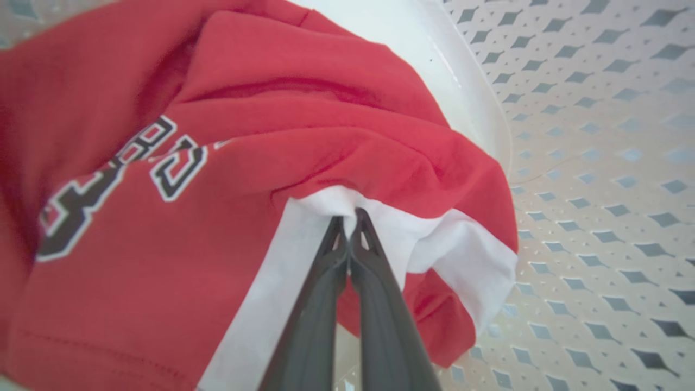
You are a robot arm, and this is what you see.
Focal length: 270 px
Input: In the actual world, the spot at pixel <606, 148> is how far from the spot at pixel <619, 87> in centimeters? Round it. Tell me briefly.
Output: Approximately 2cm.
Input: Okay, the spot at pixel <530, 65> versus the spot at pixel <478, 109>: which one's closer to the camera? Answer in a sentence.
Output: The spot at pixel <530, 65> is nearer.
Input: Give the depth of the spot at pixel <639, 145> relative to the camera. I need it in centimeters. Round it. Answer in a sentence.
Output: It's about 9cm away.
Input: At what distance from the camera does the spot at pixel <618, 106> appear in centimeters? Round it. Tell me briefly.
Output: Close to 9cm.
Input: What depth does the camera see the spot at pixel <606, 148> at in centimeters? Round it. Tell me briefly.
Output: Around 10cm.
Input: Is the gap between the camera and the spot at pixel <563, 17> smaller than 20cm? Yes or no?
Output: Yes.
